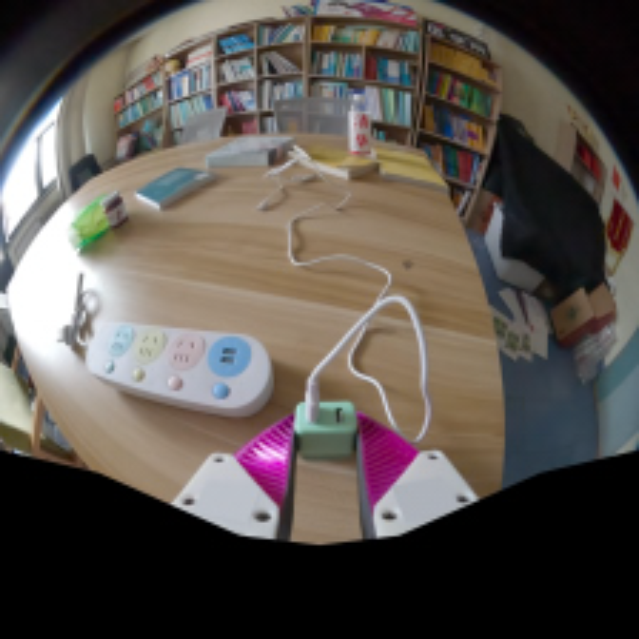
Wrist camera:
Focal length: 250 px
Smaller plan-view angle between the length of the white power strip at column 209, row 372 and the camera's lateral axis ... 2 degrees
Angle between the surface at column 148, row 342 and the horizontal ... 1 degree
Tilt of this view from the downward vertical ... 36 degrees
